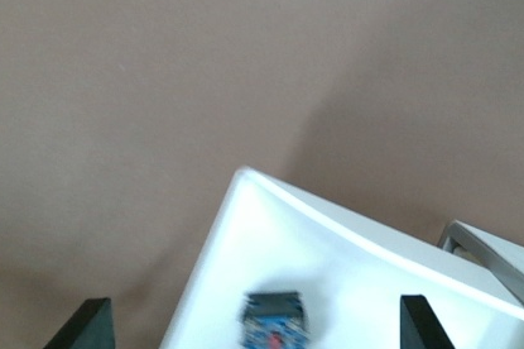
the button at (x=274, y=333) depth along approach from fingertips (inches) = 4.4
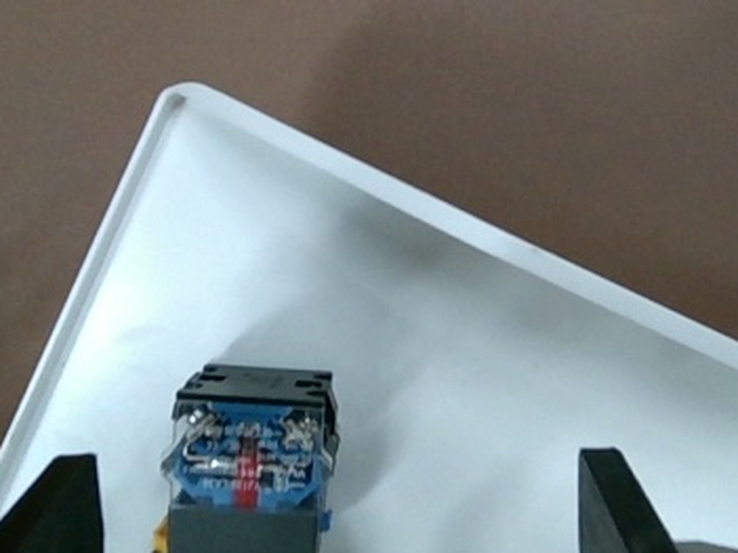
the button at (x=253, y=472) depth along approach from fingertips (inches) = 0.4
